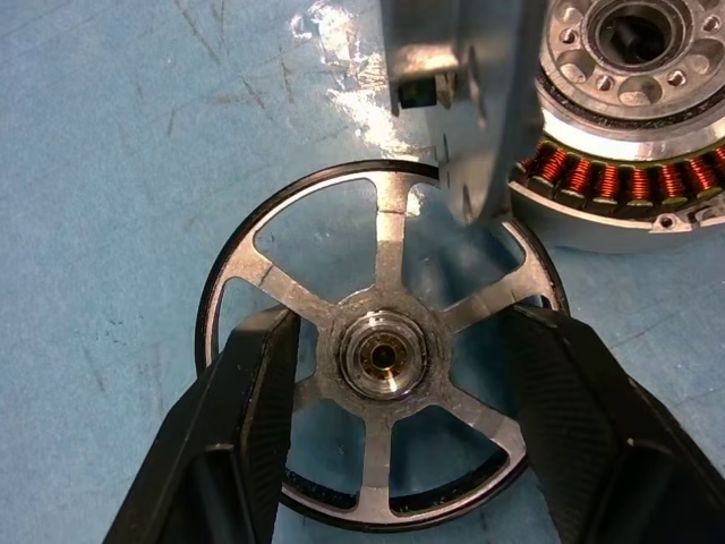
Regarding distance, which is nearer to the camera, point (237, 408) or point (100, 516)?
point (237, 408)

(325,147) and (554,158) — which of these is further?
(325,147)

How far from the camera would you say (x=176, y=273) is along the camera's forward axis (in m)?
0.14

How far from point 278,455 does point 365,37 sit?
124mm

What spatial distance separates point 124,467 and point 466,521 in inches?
3.99

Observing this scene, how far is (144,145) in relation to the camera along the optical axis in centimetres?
15.2

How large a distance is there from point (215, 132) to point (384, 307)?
89mm

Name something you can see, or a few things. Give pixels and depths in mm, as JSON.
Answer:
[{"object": "rotor", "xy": [380, 355], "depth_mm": 98}]

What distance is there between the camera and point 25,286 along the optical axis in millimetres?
153

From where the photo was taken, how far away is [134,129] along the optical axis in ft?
0.50

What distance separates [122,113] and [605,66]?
15.0 cm

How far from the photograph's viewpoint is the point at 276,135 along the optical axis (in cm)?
14.1

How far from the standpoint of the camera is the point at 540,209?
0.10m

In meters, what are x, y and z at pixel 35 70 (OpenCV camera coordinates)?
(-0.125, -0.079, 0.169)

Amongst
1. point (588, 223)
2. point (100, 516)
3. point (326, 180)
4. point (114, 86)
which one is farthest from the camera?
point (114, 86)

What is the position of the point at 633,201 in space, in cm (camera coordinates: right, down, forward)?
(5.7, -1.6, 9.4)

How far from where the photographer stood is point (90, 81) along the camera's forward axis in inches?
6.37

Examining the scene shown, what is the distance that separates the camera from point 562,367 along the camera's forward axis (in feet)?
0.26
